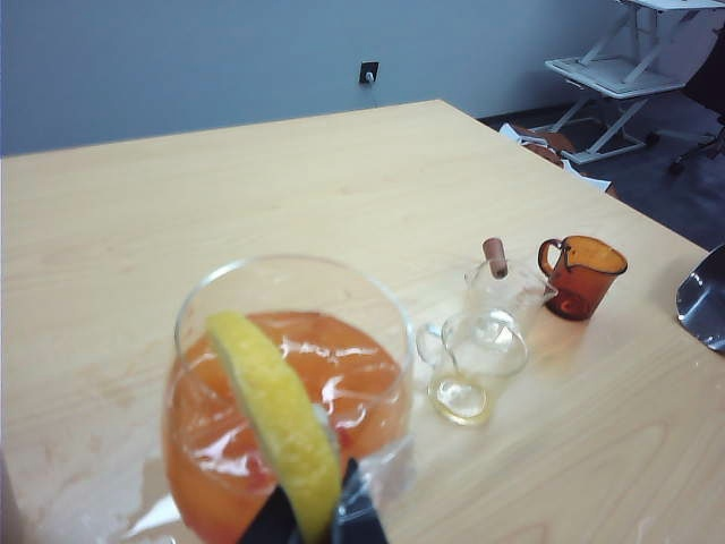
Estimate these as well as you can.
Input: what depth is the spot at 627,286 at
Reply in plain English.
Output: The distance between the lens and the spot at 627,286 is 21.3 in.
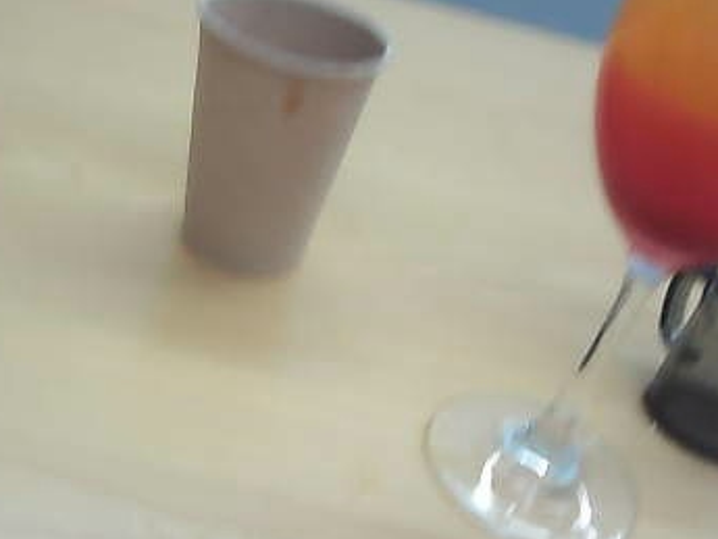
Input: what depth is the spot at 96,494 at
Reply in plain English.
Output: The distance between the lens and the spot at 96,494 is 10.3 in.
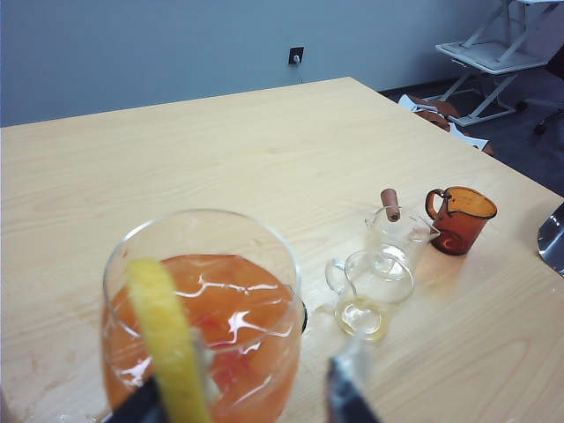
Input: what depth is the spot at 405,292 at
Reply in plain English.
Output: The distance between the lens and the spot at 405,292 is 16.2 in.
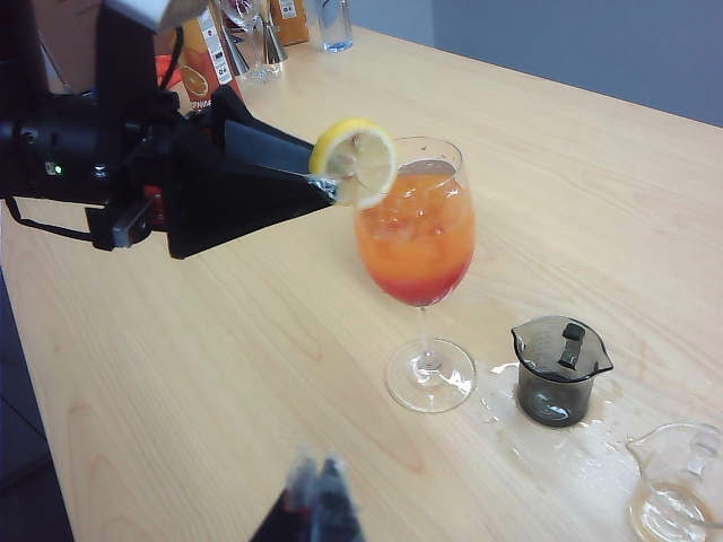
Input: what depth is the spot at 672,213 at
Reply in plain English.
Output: The distance between the lens and the spot at 672,213 is 20.9 in.
